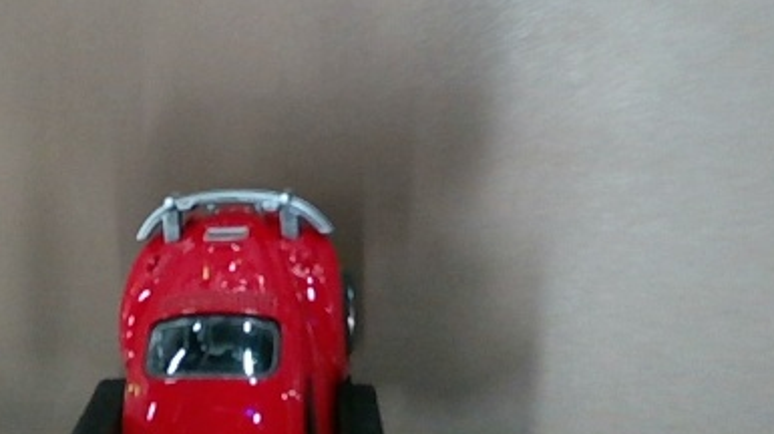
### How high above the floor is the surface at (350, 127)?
0 inches.

